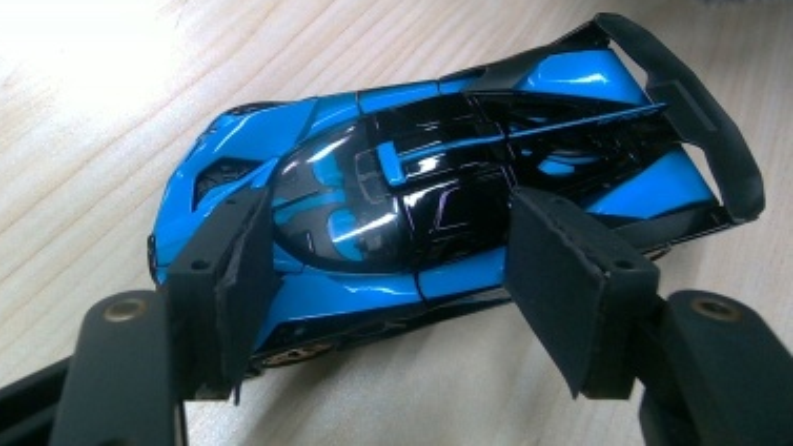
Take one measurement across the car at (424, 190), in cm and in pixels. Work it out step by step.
Real size: about 13.7 cm
Opposite edges: (149, 267), (719, 109)
Apparent size = sqrt((719 - 149)^2 + (267 - 109)^2) = 591 px
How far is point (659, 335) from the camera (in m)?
0.062
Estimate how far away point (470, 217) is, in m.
0.090
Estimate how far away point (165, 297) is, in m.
0.067
